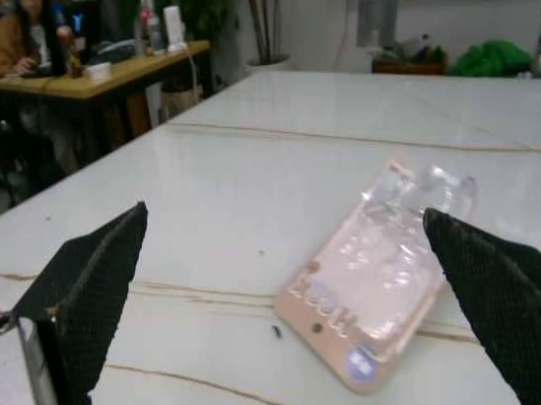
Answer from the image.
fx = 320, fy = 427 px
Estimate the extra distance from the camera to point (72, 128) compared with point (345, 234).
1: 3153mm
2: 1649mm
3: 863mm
2
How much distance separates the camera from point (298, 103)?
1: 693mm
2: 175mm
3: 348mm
1
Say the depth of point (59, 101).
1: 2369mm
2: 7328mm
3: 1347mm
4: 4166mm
3
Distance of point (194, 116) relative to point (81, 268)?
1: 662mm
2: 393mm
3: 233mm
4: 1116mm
1
